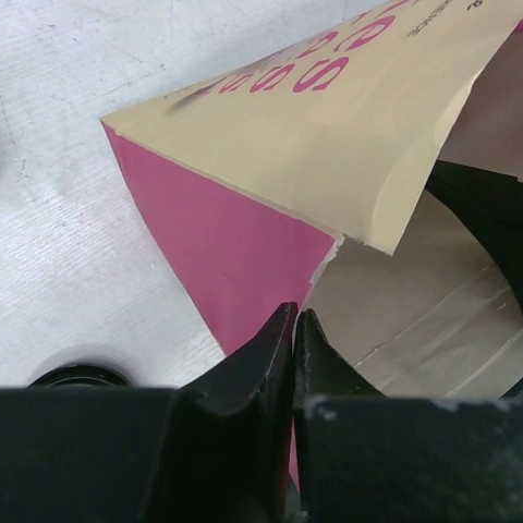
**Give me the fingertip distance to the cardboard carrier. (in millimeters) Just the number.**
49

